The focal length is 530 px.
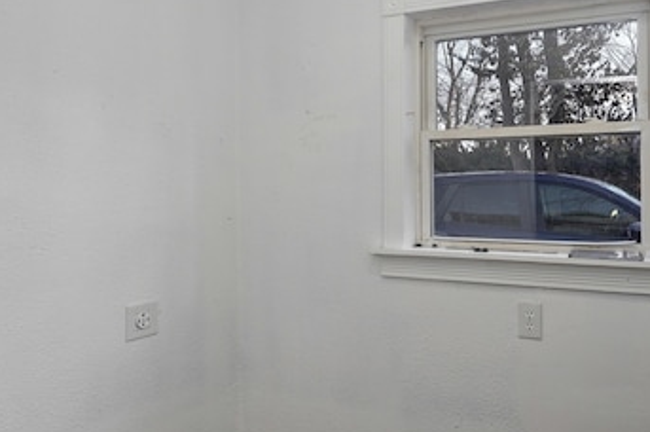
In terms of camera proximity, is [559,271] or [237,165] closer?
[559,271]

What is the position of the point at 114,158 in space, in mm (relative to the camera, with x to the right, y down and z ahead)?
(-717, -210, 2024)

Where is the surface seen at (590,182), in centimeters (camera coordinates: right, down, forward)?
(98, -12, 181)

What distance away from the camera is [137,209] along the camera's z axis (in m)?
2.11

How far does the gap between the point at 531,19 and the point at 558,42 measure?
0.14m

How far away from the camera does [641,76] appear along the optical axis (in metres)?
1.69

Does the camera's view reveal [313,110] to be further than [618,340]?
Yes

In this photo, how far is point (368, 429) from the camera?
2.18m

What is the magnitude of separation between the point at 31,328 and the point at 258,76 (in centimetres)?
129

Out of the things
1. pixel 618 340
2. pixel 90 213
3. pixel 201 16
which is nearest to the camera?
pixel 618 340

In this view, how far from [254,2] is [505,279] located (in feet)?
5.35

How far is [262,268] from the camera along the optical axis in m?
2.44

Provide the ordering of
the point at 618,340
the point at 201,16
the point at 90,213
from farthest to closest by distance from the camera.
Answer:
the point at 201,16 > the point at 90,213 > the point at 618,340

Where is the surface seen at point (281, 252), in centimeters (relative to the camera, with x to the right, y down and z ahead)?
(-17, 16, 239)

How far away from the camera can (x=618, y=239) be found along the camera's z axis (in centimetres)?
176

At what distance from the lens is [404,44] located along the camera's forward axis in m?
2.04

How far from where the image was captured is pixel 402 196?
2.07 meters

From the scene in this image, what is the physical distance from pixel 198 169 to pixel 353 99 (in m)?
0.71

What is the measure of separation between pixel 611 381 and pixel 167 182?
1792 mm

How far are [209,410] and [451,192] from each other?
1.38m

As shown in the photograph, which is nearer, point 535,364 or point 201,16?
point 535,364

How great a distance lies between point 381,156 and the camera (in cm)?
211

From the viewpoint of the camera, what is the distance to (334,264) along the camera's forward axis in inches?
88.5
